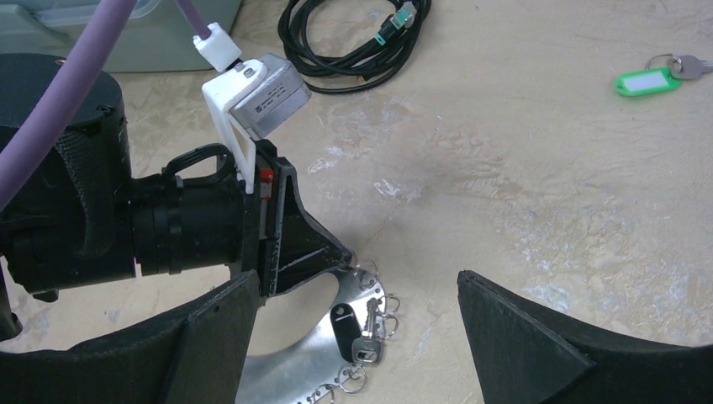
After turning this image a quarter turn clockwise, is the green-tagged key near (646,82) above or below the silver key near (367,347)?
below

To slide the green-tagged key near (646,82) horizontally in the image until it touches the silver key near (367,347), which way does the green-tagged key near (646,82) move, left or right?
left

